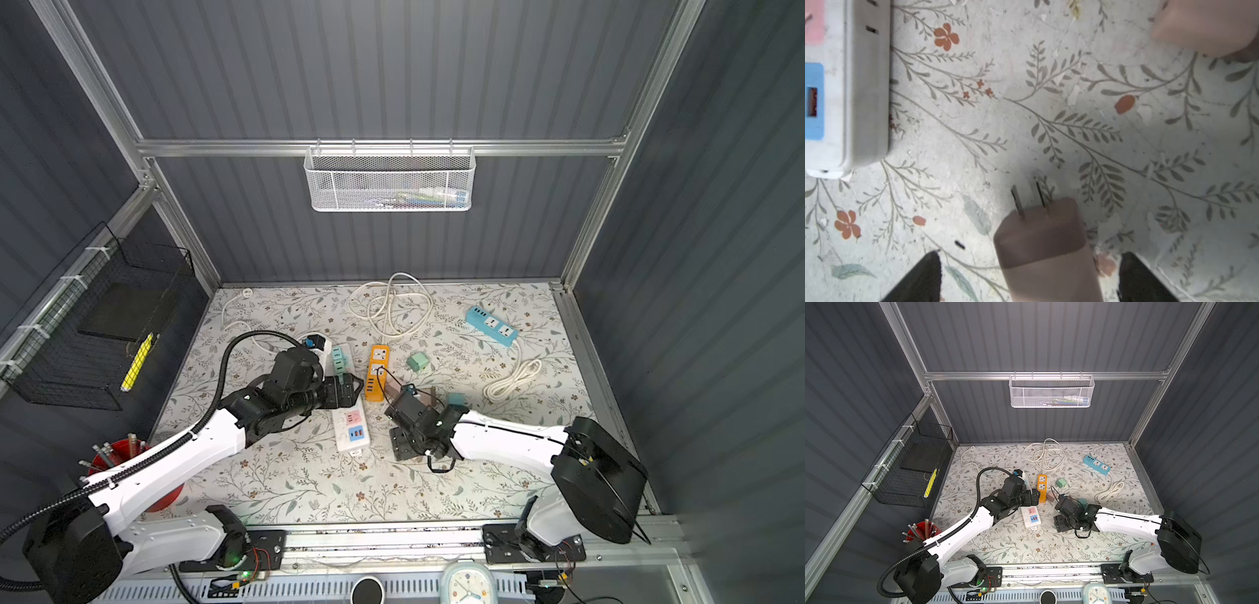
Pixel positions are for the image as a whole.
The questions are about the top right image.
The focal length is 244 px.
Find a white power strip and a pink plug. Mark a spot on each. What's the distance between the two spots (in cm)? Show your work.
White power strip: pixel (861, 65), depth ~ 12.0 cm
Pink plug: pixel (1048, 267), depth ~ 10.9 cm
Gap in the image plane ~ 12.6 cm
Depth gap = 12.0 - 10.9 = 1.1 cm
Distance = sqrt(gap in the image plane**2 + depth gap**2) = sqrt(12.6**2 + 1.1**2) = 12.6 cm
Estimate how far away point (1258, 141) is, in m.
0.118
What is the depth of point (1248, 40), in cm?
9.3
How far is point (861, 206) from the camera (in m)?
0.150
